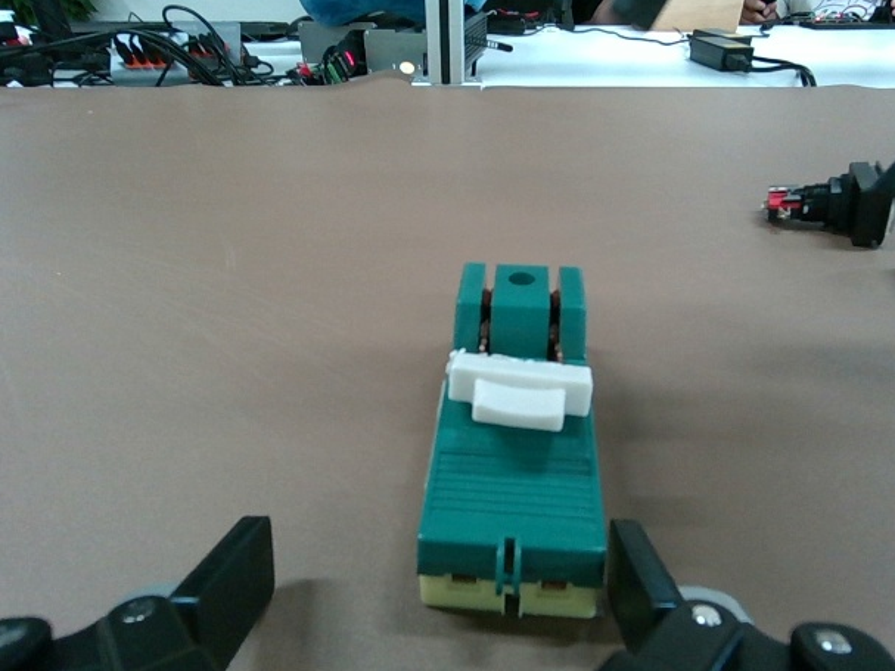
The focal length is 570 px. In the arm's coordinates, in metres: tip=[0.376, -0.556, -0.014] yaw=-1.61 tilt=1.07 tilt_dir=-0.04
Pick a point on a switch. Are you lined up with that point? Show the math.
Switch: at (513, 471)
Where the gripper would land if lowered straight down: (440, 551)
Gap right in the image ≈ 0.020 m
Gap up in the image ≈ -0.003 m
Image right, in the arm's axes = (cos(yaw), sin(yaw)) = (cos(-1.61), sin(-1.61)) = (-0.039, -0.999)
Image up, in the arm's axes = (-sin(yaw), cos(yaw)) = (0.999, -0.039)
Move = gap right · image right + gap up · image up = 0.020 · (-0.039, -0.999) + (-0.003) · (0.999, -0.039) = (-0.004, -0.020) m
Target = tip + move = (0.376, -0.556) + (-0.004, -0.020) = (0.372, -0.576) m
Distance to move = √((-0.004)² + (-0.020)²) = 0.02040 m
Lined up (within 0.02 m)? 0.02040 ≥ 0.02, so no
